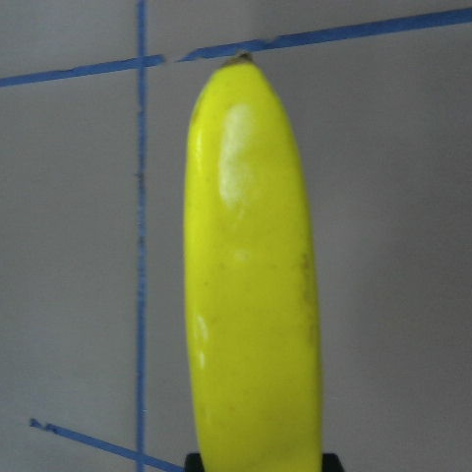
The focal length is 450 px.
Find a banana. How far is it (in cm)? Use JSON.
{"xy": [253, 324], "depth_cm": 12.8}
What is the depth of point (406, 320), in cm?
34.5
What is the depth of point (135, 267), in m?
0.456
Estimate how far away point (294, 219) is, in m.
0.133
